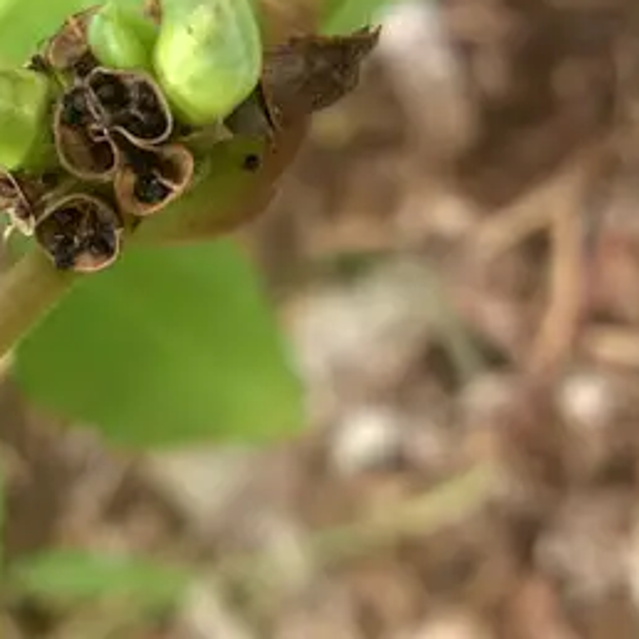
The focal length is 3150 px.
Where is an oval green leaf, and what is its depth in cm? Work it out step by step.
Pixel: (167, 352)
Edge pixels: (18, 347), (288, 360)
Apparent size = √((288 - 18)² + (360 - 347)²) = 270 px
Real size ≈ 1.5 cm
Depth = focal length × real size / apparent size = 3150 × 1.5 / 270 = 17.5 cm
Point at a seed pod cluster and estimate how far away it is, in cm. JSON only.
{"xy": [97, 152], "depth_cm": 11.3}
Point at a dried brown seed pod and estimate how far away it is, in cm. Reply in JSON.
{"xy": [315, 70], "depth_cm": 11.7}
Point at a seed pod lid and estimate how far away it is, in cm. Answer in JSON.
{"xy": [206, 43], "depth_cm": 11.0}
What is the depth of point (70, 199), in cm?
11.3
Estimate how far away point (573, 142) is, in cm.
20.1
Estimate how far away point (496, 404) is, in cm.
20.0
